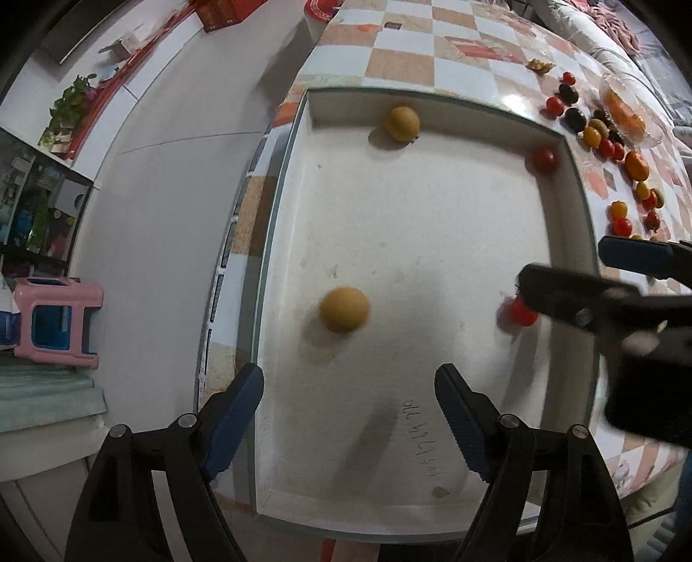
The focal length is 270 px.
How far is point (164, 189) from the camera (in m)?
0.84
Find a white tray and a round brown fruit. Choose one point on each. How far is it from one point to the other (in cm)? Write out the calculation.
White tray: at (433, 225), depth: about 16.3 cm
Round brown fruit: at (344, 309), depth: about 13.7 cm
Gap across the image: about 7.7 cm
Depth gap = 16.3 - 13.7 = 2.6 cm
Distance = sqrt(gap across the image^2 + depth gap^2) = sqrt(7.7^2 + 2.6^2) = 8.1 cm
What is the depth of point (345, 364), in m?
0.15
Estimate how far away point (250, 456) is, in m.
0.12
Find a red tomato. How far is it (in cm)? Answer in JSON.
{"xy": [524, 317], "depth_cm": 13.9}
